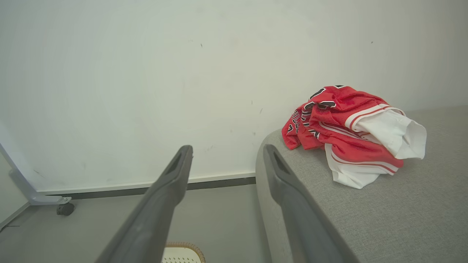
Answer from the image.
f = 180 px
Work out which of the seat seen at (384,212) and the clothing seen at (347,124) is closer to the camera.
The seat
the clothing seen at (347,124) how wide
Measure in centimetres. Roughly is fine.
Approximately 19 cm
